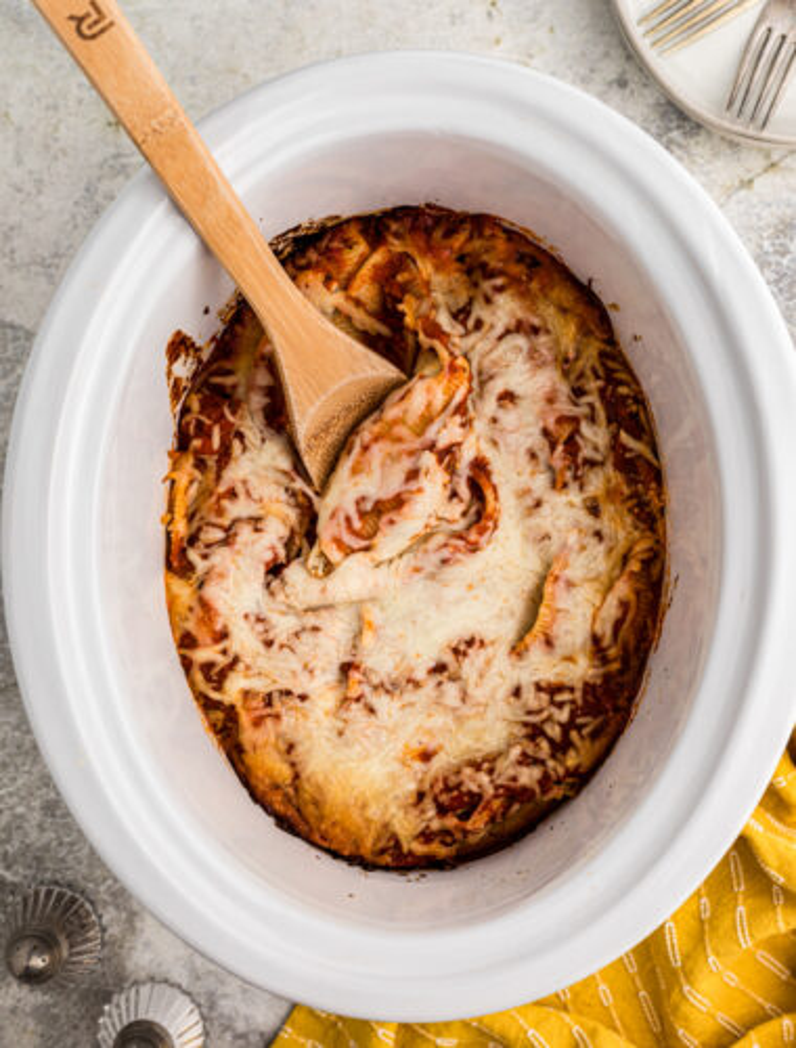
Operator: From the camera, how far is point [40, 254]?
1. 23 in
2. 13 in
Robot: 1
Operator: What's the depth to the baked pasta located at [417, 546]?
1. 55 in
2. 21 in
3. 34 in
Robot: 2
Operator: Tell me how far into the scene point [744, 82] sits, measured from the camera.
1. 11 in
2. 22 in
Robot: 2
